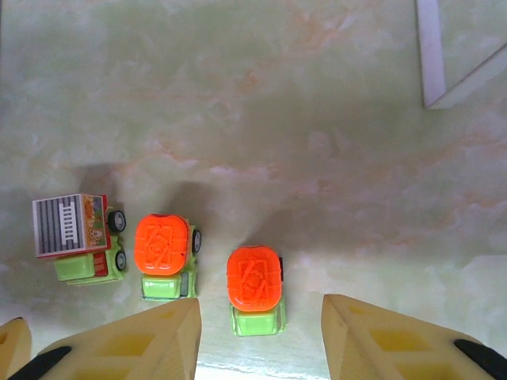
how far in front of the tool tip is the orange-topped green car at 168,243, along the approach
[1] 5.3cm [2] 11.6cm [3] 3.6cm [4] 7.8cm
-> 1
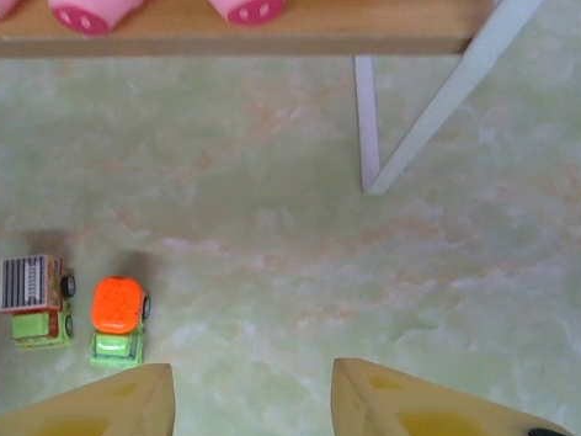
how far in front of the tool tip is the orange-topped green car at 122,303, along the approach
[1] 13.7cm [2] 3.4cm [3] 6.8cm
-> 1
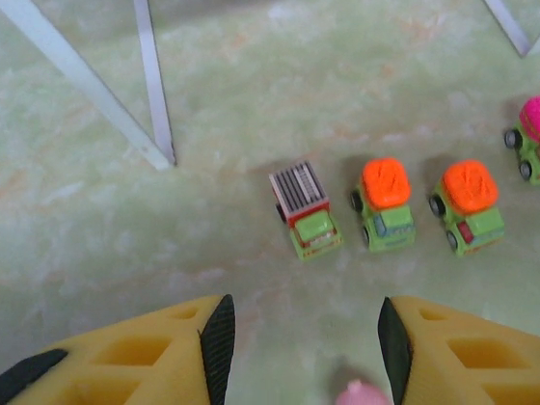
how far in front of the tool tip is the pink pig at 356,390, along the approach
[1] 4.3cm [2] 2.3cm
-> 1
